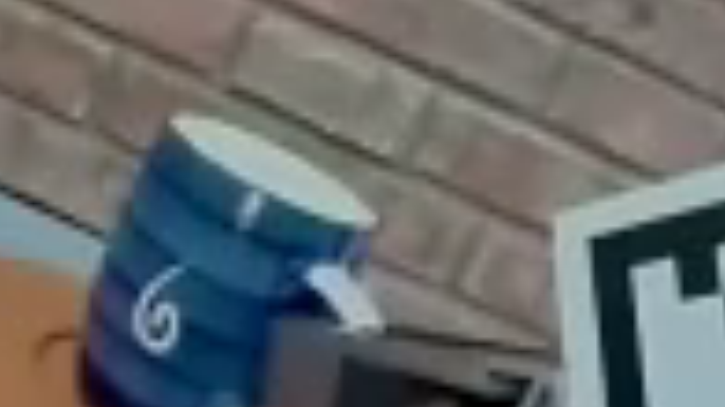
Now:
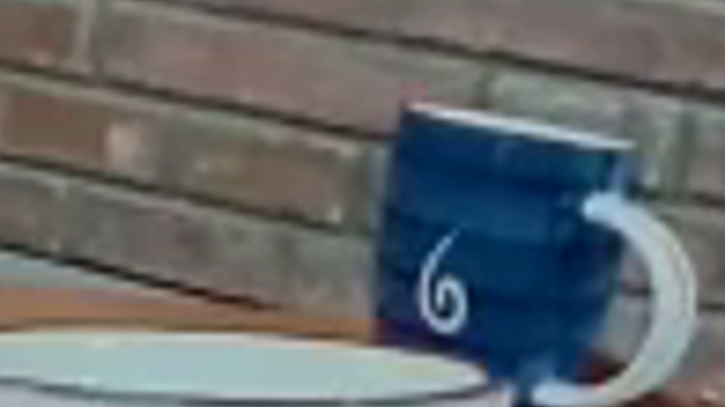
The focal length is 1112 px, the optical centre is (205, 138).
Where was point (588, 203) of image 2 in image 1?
[314, 271]
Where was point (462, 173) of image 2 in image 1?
[206, 217]
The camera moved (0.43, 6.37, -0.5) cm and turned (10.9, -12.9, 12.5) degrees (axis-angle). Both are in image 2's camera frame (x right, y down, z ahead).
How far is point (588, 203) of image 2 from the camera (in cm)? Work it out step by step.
Match in image 1: (314, 271)
Lens distortion: too large to triangulate
Depth by eye ≈ 29.3 cm
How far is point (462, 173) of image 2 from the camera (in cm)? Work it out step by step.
Match in image 1: (206, 217)
Lens distortion: small
With the camera's turn undone = (206, 217) rotated by (-10.9, 12.9, -12.5) degrees = (506, 409)
Parallax in y = 409 − 173 = 236 px
Pixels from centre = 409 − 138 = 271 px
Depth = (focal length × move down − pixels from centre × move ahead) / parallax = (1112 × 6.37 − 271 × (-0.5)) / 236 = (7083.44 − (-135.5)) / 236 = 7218.94 / 236 = 30.6 cm
